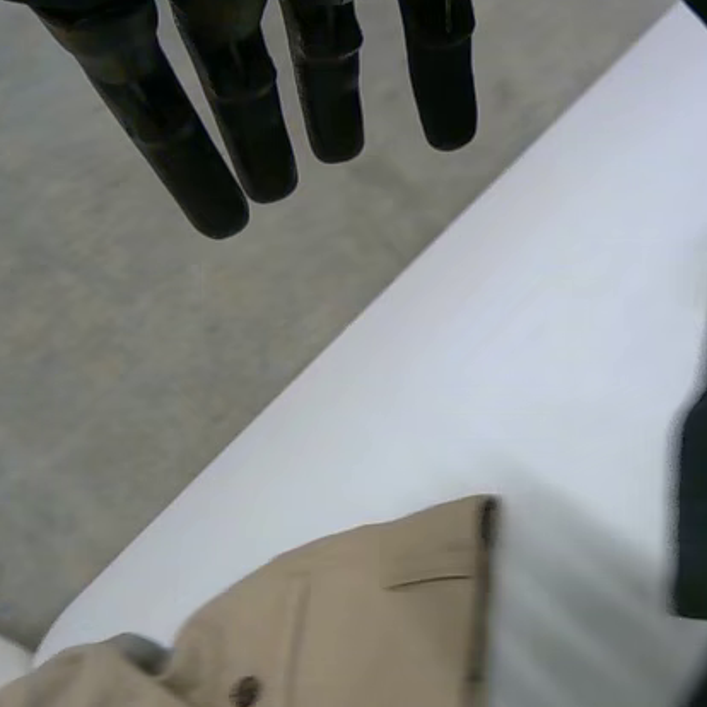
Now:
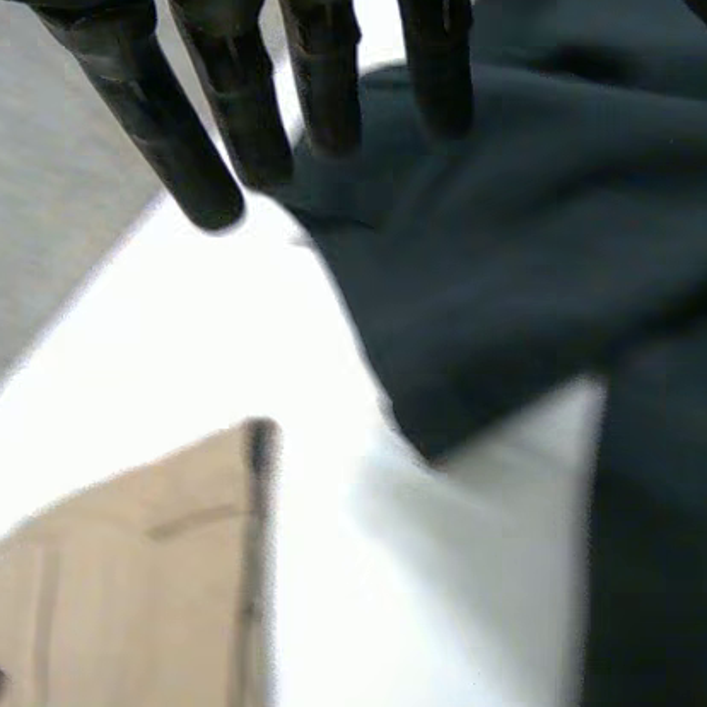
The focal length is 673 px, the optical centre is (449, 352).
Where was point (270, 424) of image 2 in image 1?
[499, 503]
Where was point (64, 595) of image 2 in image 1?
[311, 626]
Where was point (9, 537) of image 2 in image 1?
[269, 566]
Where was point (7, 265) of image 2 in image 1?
[265, 327]
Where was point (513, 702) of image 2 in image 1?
out of view
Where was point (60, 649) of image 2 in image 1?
[306, 674]
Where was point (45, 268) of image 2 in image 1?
[292, 332]
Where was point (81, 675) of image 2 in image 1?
[322, 701]
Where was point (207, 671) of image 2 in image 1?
out of view
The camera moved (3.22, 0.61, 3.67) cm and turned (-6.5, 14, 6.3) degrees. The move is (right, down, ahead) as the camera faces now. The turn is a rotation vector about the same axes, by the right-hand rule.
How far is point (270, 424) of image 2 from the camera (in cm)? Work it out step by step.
Match in image 1: (499, 503)
Lens distortion: small
Corrected for the turn = (499, 503) rotated by (6.5, -14, -6.3) degrees = (346, 428)
Disparity in x = 346 - 270 = 76 px
Pixels from centre = 346 - 449 = -103 px
Depth = (focal length · move right - pixels from centre · move ahead) / disparity = (673 · 3.22 - (-103) · 3.67) / 76 = (2167.06 - (-378.01)) / 76 = 2545.07 / 76 = 33.5 cm
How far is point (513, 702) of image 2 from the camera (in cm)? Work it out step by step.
Match in image 1: out of view, so can't triangulate
Depth by eye ≈ 21.0 cm
